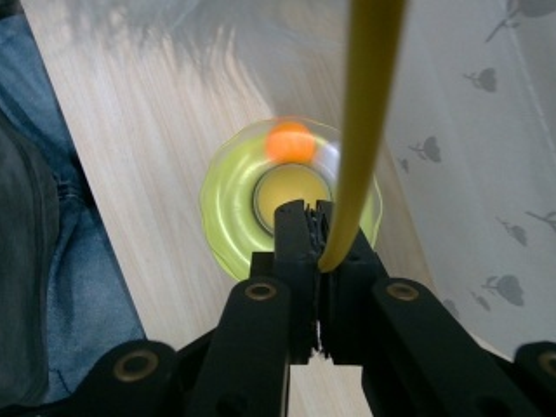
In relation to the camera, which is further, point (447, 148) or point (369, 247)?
point (447, 148)

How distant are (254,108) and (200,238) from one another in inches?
4.82

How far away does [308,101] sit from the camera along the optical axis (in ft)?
1.08

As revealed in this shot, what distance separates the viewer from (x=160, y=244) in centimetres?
32.6

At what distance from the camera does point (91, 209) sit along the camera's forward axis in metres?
0.39

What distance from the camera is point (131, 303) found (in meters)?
0.36

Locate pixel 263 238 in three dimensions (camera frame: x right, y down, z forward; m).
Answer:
(-0.007, 0.014, 0.173)

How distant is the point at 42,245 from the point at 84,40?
18.3cm

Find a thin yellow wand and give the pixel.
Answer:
[362,122]

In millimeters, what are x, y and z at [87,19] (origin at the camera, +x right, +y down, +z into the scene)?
(-163, -161, 320)

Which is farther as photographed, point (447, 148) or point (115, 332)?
point (115, 332)

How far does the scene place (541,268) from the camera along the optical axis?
19.0cm

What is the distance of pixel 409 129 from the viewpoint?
275mm

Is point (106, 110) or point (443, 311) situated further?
point (106, 110)

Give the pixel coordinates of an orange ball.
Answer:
(289, 139)

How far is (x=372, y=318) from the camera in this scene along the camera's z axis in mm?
73

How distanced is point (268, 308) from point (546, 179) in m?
0.16

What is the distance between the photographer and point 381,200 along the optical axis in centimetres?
33.1

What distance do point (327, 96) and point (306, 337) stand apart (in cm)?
28.0
